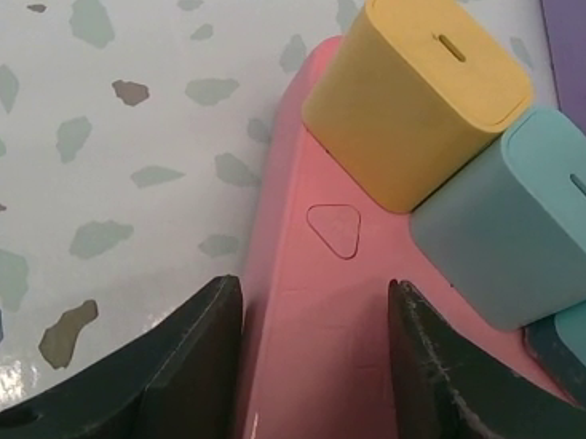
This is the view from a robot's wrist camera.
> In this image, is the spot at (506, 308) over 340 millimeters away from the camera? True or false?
false
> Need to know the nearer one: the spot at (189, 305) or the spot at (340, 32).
the spot at (189, 305)
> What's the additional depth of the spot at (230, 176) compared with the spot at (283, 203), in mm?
about 43 millimeters
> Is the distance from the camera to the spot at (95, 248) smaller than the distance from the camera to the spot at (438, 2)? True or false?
false
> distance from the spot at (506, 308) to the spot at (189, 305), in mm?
about 76 millimeters
